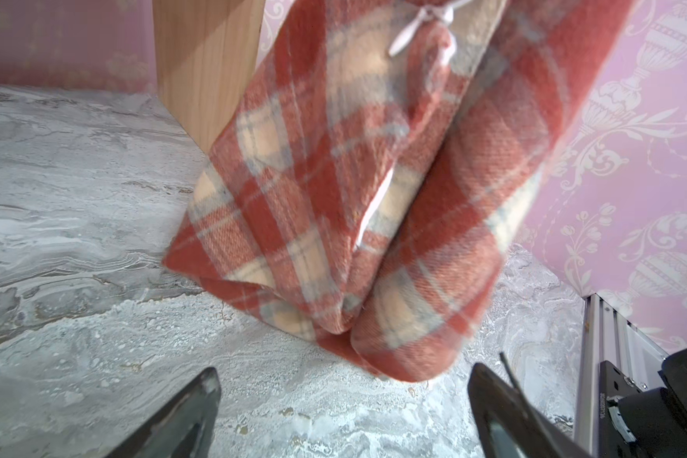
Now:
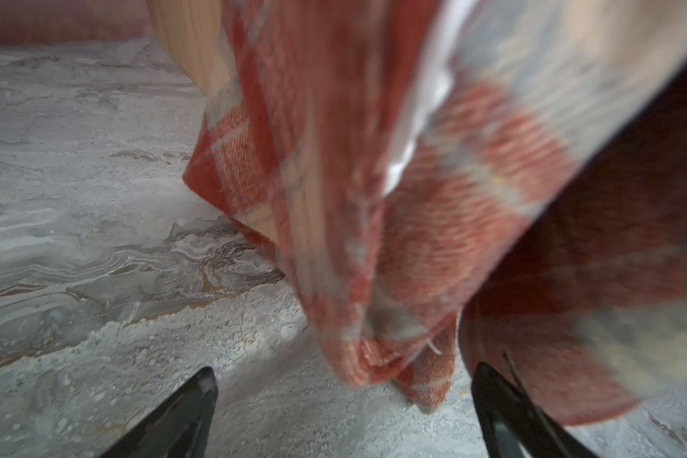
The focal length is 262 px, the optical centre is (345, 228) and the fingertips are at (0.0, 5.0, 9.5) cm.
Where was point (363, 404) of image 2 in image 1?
[303, 362]
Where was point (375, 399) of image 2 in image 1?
[312, 360]
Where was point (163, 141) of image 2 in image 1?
[164, 177]
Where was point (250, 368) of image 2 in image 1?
[227, 336]
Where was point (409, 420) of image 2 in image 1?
[333, 373]
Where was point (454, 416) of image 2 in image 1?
[362, 373]
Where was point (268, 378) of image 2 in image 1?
[240, 343]
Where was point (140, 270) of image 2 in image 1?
[148, 267]
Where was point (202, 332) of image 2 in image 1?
[194, 311]
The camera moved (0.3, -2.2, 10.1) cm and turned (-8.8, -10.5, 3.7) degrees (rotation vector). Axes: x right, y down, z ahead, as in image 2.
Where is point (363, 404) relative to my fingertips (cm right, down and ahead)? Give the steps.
In image 1: (303, 362)
Lens distortion: small
Corrected for the turn = (303, 362) rotated by (8.8, 10.5, -3.7) degrees = (359, 314)
Shift in y = 314 - 404 = -90 px
Pixels from centre = 314 - 228 = 86 px
Depth = (focal length · move down - pixels from centre · move ahead) / shift = (262 · (-2.2) - 86 · 10.1) / (-90) = (-576.4 - 868.6) / (-90) = -1445 / (-90) = 16.1 cm
Right of the camera ≈ 1.1 cm
Down from the camera ≈ 10.1 cm
Offset = (right, down, depth) - fingertips = (1.1, 10.1, 16.1) - (0.0, 5.0, 9.5) = (1.1, 5.1, 6.6) cm
Between the fingers? no
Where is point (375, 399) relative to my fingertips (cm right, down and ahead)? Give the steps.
In image 1: (312, 360)
Lens distortion: small
Corrected for the turn = (312, 360) rotated by (8.8, 10.5, -3.7) degrees = (368, 313)
Shift in y = 313 - 399 = -86 px
Pixels from centre = 313 - 228 = 85 px
Depth = (focal length · move down - pixels from centre · move ahead) / shift = (262 · (-2.2) - 85 · 10.1) / (-86) = (-576.4 - 858.5) / (-86) = -1434.9 / (-86) = 16.7 cm
Right of the camera ≈ 1.9 cm
Down from the camera ≈ 10.2 cm
Offset = (right, down, depth) - fingertips = (1.9, 10.2, 16.7) - (0.0, 5.0, 9.5) = (1.9, 5.2, 7.2) cm
Between the fingers? no
